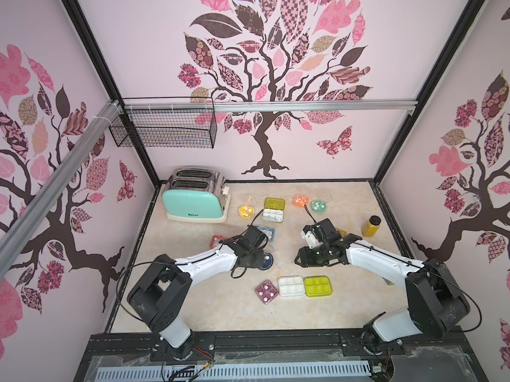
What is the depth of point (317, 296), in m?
0.851
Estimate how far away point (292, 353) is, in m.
0.740
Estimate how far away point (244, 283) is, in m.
0.893
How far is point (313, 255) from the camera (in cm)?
78.1
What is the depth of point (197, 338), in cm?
75.8
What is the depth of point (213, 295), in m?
0.866
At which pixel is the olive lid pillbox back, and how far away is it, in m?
(273, 210), 1.103 m
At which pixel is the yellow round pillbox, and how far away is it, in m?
(246, 211), 1.096 m
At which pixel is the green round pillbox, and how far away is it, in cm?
(318, 206), 112.7 cm
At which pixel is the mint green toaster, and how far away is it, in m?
(196, 195), 0.978 m
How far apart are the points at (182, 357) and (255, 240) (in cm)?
38.6
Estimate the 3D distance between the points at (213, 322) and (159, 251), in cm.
37.4
